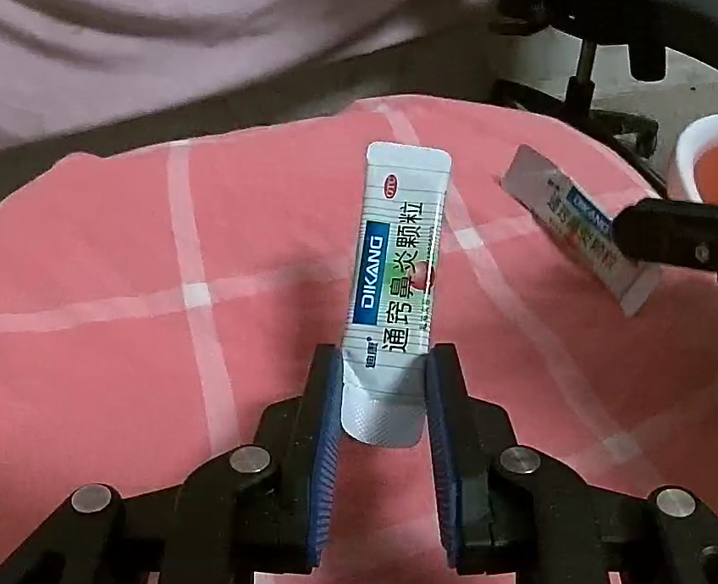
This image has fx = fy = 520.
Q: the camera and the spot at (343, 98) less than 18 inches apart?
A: nope
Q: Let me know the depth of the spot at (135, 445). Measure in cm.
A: 13.9 centimeters
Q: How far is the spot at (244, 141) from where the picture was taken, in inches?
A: 9.0 inches
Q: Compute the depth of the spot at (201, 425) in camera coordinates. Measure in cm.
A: 14.6 centimeters
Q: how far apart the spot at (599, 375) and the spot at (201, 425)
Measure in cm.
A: 12.4 centimeters
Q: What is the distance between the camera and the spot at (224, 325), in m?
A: 0.172 meters
